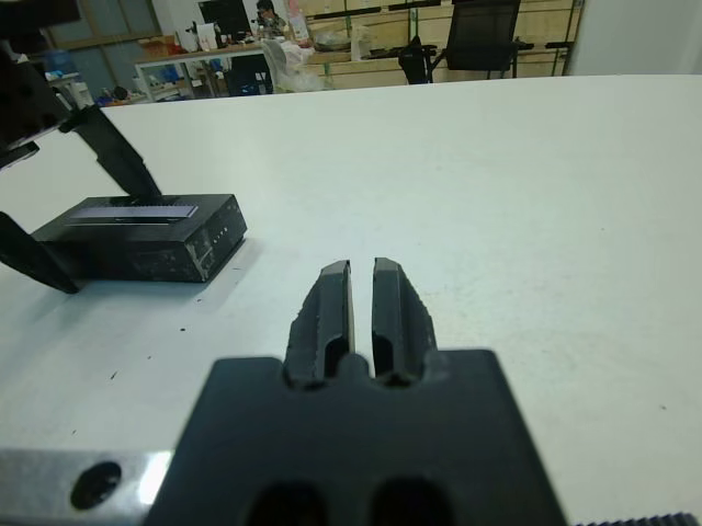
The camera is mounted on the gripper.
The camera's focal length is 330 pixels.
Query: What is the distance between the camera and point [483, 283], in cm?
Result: 16.0 centimeters.
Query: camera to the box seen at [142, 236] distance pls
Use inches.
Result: 6.8 inches.
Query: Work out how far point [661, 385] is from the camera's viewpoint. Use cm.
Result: Roughly 11.1 centimeters.
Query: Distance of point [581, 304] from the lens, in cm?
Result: Roughly 14.3 centimeters.
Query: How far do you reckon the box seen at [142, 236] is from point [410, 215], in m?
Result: Looks like 0.159 meters.
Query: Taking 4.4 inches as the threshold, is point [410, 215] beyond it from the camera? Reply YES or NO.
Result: YES
